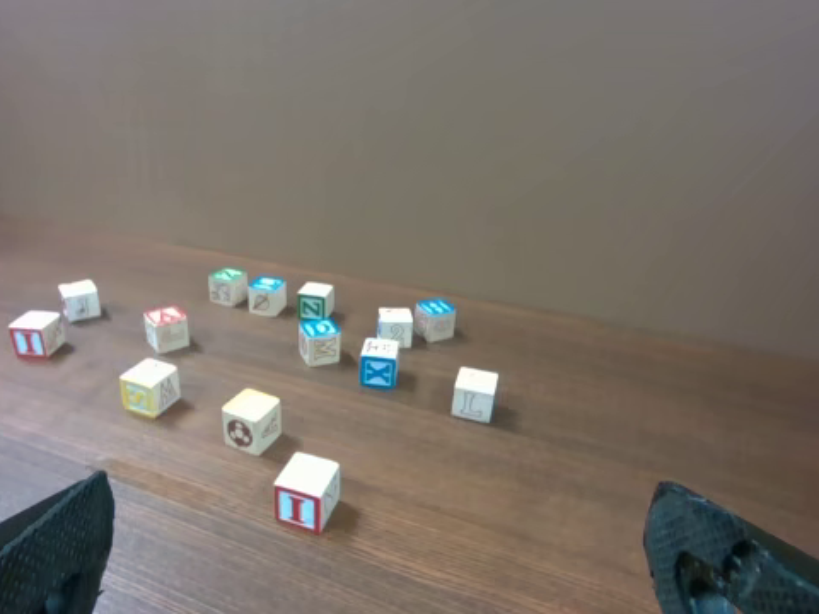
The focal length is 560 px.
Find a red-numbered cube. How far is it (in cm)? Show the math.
Position in the image: (38, 338)
Opposite edges: (36, 311), (36, 357)
Apparent span = 357 - 311 = 46 px
True span ≈ 4.1 cm
Depth = focal length · true span / apparent span = 560 · 4.1 / 46 = 49.9 cm
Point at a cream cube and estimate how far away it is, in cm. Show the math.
Position in the image: (251, 410)
Opposite edges: (251, 389), (251, 452)
Apparent span = 452 - 389 = 63 px
True span ≈ 4.3 cm
Depth = focal length · true span / apparent span = 560 · 4.3 / 63 = 38.2 cm
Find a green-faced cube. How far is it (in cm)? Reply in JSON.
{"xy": [227, 282], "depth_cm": 58.7}
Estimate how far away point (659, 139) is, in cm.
51.6
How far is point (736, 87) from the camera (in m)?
0.481
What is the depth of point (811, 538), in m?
0.337
